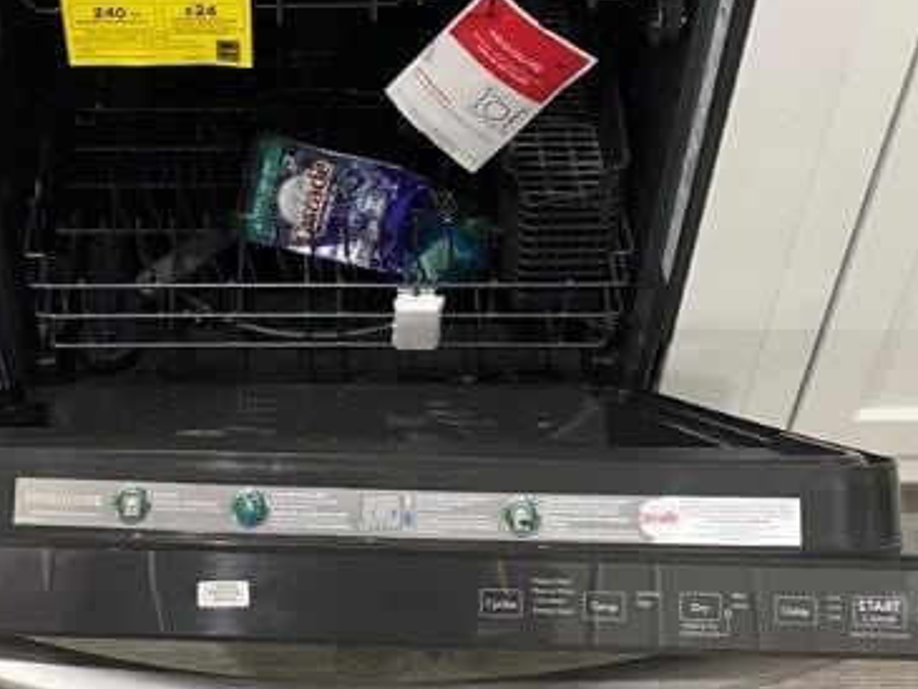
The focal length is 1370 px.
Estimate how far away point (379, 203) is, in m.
1.14
